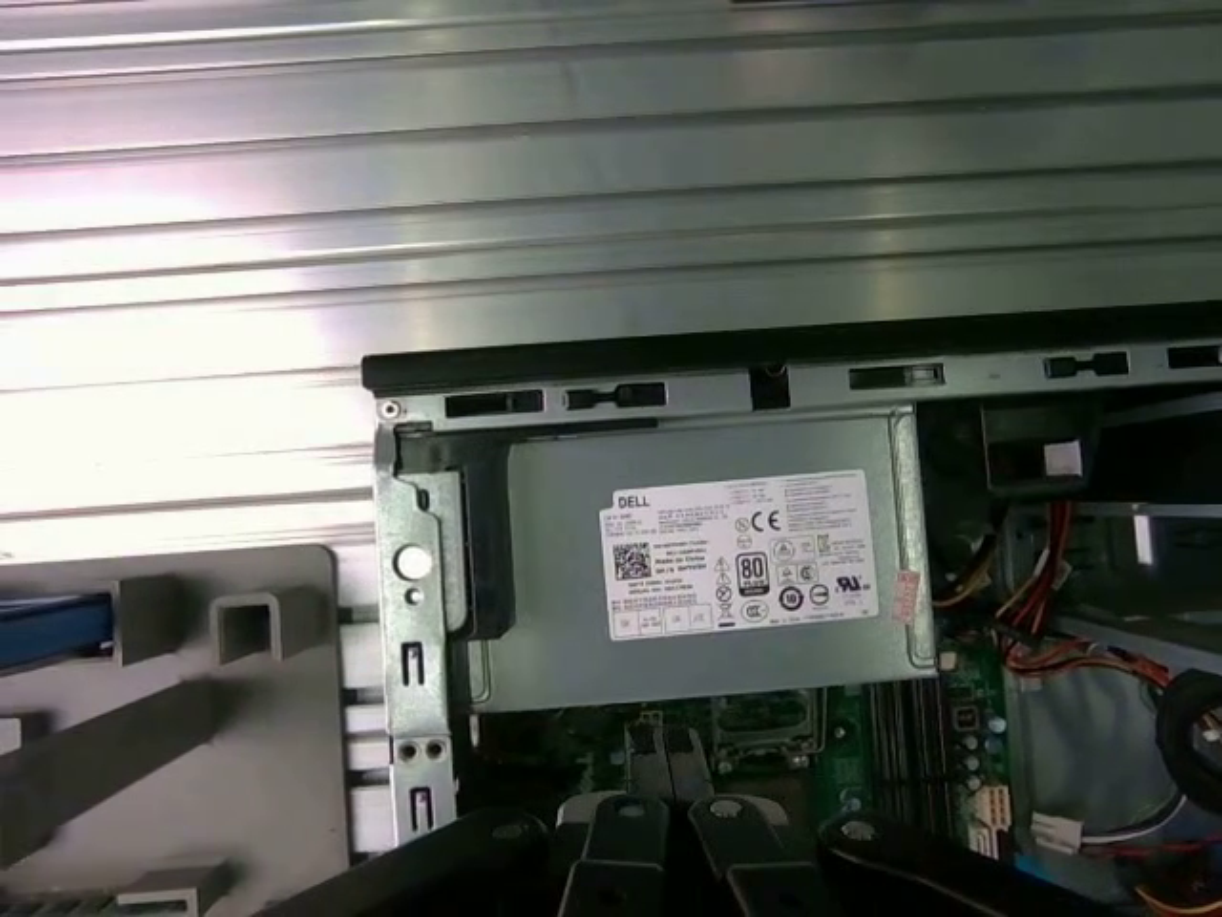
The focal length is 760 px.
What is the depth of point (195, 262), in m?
0.38
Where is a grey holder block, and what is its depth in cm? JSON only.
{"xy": [281, 625], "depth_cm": 32.8}
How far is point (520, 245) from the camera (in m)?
0.38
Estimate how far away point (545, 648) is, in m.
0.21
